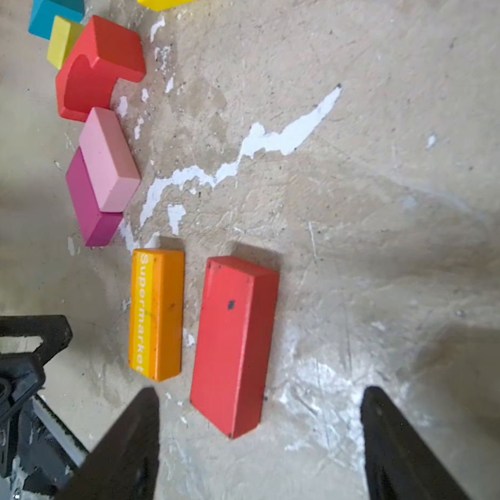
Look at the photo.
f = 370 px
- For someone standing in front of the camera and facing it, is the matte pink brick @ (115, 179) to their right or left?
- Right.
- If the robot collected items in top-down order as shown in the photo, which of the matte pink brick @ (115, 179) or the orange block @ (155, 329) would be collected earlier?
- The matte pink brick.
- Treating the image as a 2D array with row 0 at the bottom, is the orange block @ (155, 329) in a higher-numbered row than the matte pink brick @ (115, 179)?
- No.
